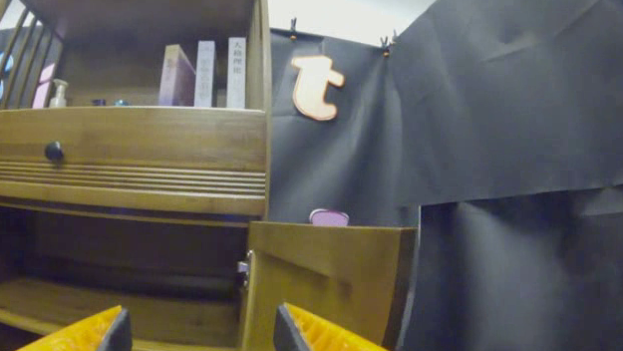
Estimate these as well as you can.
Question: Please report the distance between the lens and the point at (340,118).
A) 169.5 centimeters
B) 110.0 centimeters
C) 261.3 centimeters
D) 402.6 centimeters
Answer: B)

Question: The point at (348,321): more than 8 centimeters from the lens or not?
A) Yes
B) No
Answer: A)

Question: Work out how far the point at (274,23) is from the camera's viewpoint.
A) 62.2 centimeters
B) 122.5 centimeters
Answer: B)

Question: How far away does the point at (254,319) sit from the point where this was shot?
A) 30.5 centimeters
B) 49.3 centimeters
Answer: A)

